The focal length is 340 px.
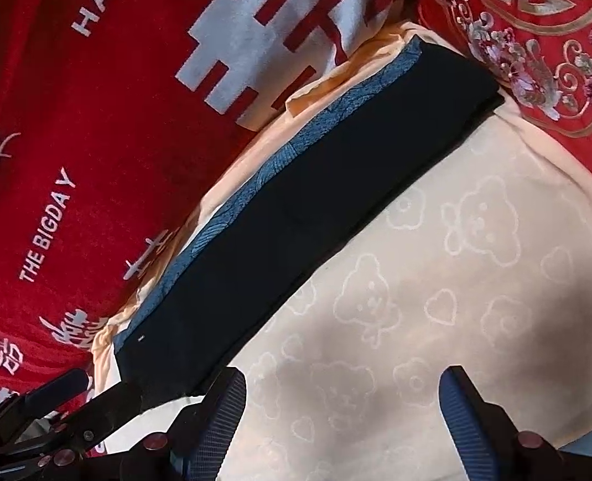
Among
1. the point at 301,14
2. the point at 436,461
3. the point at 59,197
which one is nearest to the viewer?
the point at 436,461

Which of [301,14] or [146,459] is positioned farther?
[301,14]

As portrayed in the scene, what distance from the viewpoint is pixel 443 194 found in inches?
12.12

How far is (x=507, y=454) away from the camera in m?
0.059

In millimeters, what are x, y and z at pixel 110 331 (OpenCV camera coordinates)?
(-456, 202, 717)

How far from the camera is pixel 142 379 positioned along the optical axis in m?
0.588

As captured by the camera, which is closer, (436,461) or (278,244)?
(436,461)

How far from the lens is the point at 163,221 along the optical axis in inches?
20.87

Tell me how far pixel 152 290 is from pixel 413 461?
51.2 centimetres

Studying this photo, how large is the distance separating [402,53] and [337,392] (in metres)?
0.405

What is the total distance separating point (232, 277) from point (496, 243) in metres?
0.329

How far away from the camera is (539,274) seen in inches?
9.31

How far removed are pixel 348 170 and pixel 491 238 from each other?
170 mm

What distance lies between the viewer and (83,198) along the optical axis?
475 mm

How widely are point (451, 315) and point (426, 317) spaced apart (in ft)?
0.078

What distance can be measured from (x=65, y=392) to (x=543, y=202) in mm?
416

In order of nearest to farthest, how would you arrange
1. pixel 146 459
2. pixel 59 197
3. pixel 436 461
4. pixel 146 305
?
pixel 146 459, pixel 436 461, pixel 59 197, pixel 146 305

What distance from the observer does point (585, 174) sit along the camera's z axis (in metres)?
0.204

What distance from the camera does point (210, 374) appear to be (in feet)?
1.490

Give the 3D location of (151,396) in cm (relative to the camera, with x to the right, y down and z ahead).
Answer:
(-28.9, 28.8, 56.8)

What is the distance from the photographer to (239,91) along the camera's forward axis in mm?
403

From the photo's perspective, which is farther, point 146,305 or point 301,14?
point 146,305

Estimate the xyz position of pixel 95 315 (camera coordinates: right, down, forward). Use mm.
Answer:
(-459, 151, 661)
